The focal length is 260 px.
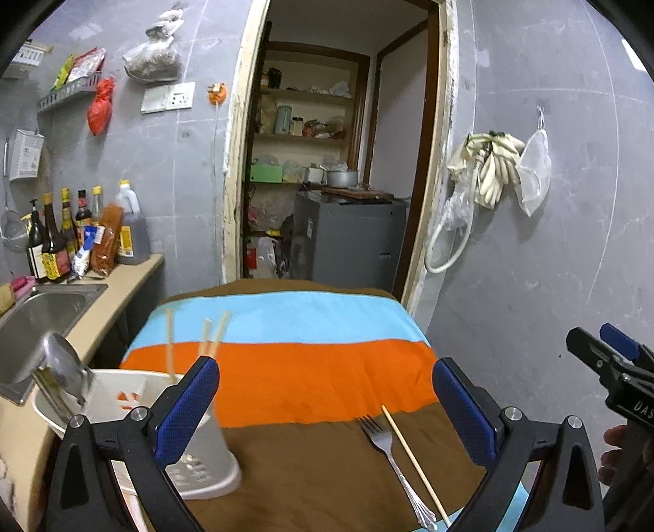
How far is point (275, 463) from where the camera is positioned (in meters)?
0.212

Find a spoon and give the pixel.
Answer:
(58, 362)

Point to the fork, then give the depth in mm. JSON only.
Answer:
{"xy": [391, 459], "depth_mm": 222}

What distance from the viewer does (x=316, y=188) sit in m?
1.884

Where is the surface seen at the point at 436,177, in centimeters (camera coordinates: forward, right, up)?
(86.1, 40.4, 33.3)

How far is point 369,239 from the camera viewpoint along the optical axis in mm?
1305

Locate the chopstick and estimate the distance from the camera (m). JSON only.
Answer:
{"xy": [414, 463], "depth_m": 0.217}

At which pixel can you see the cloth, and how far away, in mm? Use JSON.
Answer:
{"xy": [289, 370], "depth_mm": 348}

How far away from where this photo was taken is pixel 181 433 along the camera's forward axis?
6.4 centimetres

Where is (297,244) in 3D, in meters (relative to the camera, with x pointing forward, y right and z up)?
(1.557, -0.178, 0.131)

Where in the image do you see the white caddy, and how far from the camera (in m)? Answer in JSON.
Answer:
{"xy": [133, 396], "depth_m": 0.168}

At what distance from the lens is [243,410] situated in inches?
10.66

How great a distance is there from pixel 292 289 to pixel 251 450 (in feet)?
1.187

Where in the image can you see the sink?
[32, 312]

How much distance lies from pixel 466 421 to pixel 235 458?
0.253m

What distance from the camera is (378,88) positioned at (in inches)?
63.68

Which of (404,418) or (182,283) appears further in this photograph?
(182,283)

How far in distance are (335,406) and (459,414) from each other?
0.262 m

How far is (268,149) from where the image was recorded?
6.215 feet

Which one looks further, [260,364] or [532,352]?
[532,352]

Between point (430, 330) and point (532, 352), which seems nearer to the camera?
point (532, 352)

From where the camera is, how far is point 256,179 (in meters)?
1.776

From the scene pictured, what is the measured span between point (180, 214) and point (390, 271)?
3.614 ft
